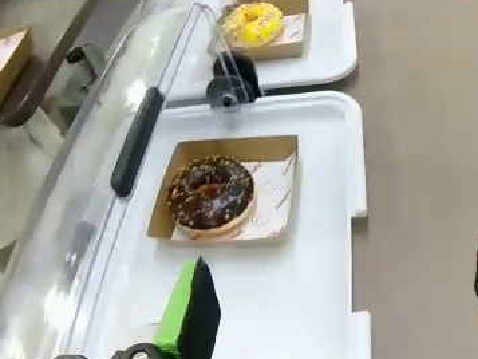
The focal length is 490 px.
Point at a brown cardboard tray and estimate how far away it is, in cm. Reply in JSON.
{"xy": [269, 157], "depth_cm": 53.3}
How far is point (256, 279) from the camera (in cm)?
43.3
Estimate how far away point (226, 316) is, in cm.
41.0
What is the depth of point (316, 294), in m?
0.411
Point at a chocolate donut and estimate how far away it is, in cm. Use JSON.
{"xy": [210, 192], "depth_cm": 48.9}
